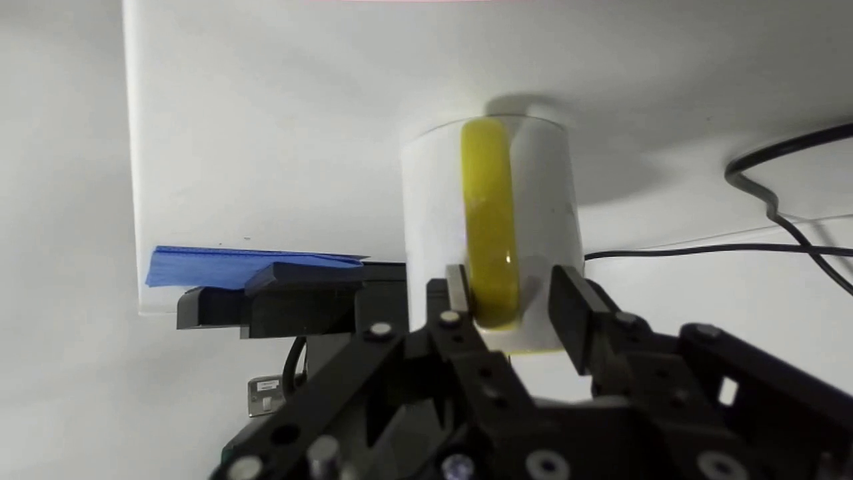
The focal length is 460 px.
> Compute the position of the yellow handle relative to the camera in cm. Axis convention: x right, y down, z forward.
2.5, -2.4, 16.8
